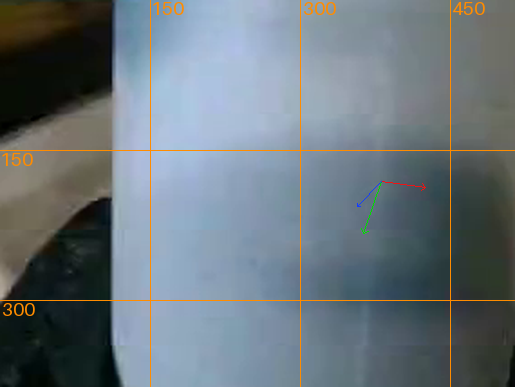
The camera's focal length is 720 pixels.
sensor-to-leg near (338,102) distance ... 6 centimetres
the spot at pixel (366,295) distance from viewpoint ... 6 centimetres
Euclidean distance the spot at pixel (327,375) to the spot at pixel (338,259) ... 1 centimetre
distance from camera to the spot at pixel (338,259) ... 6 centimetres
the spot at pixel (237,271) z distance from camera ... 6 centimetres
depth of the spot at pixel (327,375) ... 6 centimetres
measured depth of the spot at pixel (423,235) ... 6 centimetres
